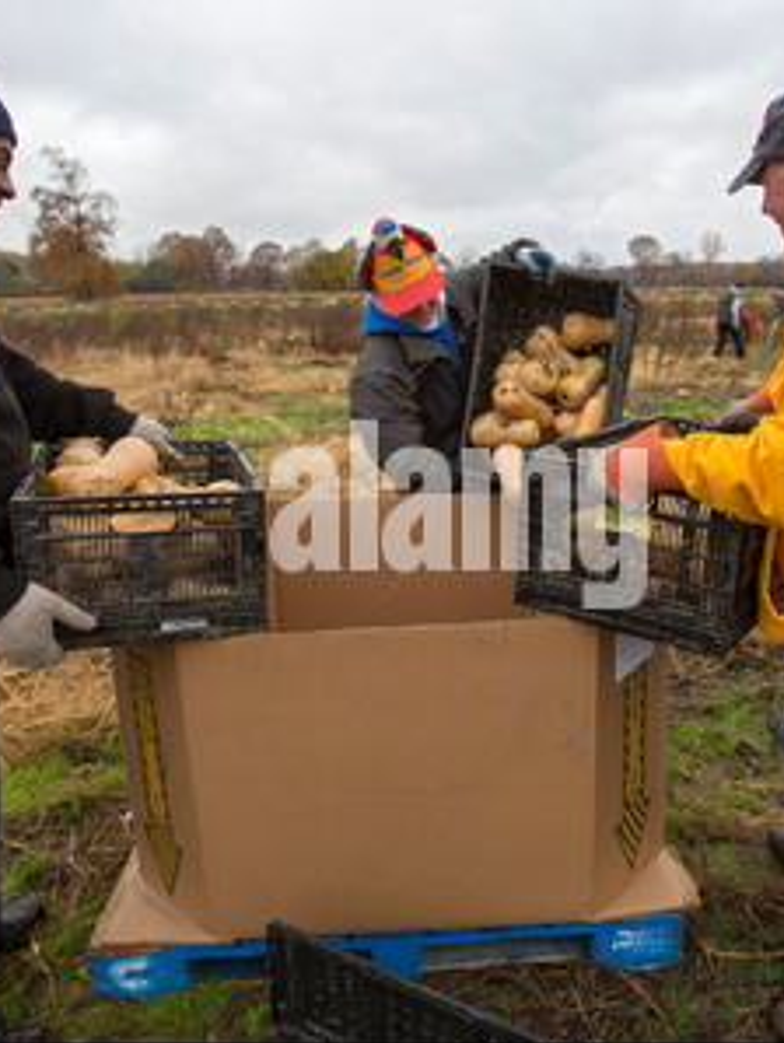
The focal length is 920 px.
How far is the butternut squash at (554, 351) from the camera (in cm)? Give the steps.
Edges: (530, 334), (578, 367)
Real size ≈ 22.1 cm
Size in the image = sqrt((578 - 530)^2 + (367 - 334)^2) = 58 px
Depth = focal length * real size / size in the image = 920 * 22.1 / 58 = 350.6 cm
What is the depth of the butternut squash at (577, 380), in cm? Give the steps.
Edges: (601, 359), (560, 405)
Real size ≈ 22.8 cm
Size in the image = sqrt((601 - 560)^2 + (405 - 359)^2) = 62 px
Depth = focal length * real size / size in the image = 920 * 22.8 / 62 = 338.3 cm
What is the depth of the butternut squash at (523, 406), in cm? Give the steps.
Edges: (494, 387), (554, 429)
Real size ≈ 26.7 cm
Size in the image = sqrt((554 - 494)^2 + (429 - 387)^2) = 73 px
Depth = focal length * real size / size in the image = 920 * 26.7 / 73 = 336.5 cm
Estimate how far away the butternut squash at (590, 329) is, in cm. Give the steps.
Edges: (559, 332), (614, 332)
Real size ≈ 20.8 cm
Size in the image = 614 - 559 = 55 px
Depth = focal length * real size / size in the image = 920 * 20.8 / 55 = 347.9 cm
